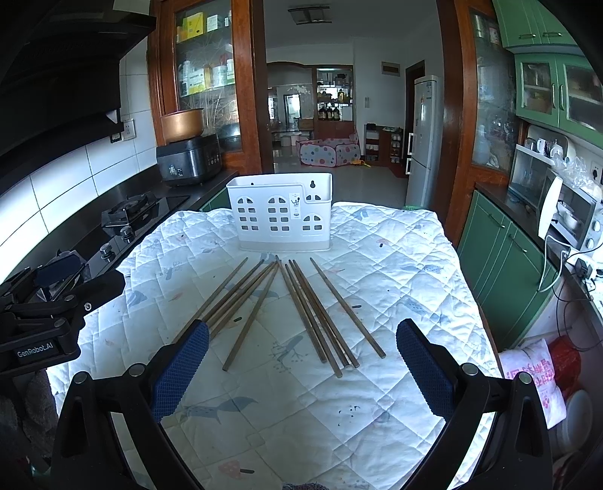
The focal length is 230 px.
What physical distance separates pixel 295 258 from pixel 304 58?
4972 millimetres

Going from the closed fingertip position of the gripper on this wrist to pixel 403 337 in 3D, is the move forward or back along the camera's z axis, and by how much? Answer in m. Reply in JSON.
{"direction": "back", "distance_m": 0.032}

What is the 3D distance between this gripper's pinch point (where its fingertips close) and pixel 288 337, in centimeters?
19.0

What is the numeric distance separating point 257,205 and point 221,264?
0.139 meters

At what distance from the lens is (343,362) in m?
0.264

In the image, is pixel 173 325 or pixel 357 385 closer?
pixel 357 385

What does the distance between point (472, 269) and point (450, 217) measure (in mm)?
335

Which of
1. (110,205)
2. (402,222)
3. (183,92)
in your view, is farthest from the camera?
(183,92)

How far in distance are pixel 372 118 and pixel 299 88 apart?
1726mm

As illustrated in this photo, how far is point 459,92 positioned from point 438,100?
0.696 meters

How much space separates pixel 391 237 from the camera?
0.487 meters

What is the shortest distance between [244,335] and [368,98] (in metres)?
4.596

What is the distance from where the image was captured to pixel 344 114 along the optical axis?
13.503 feet

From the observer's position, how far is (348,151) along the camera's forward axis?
3.859 meters

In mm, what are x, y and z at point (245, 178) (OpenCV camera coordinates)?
(-112, -159, 447)

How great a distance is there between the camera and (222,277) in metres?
0.412

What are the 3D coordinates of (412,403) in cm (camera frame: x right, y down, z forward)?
(13.1, 17.1, 20.7)

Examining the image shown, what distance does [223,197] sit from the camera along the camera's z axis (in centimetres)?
103.3

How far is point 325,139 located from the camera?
4.191 meters

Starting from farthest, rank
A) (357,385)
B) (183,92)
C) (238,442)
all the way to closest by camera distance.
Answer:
(183,92) > (357,385) > (238,442)

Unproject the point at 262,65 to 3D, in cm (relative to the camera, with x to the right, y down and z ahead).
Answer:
(-21.3, -107.6, 96.3)

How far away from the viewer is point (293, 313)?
33.7cm

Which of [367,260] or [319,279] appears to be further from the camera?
[367,260]

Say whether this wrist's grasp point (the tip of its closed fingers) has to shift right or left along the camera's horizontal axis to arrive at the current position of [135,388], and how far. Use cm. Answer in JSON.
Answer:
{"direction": "left", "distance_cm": 5.6}

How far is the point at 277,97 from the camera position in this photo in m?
4.204

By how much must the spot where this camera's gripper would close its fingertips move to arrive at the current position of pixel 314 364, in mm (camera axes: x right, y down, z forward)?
(16, 98, 137)
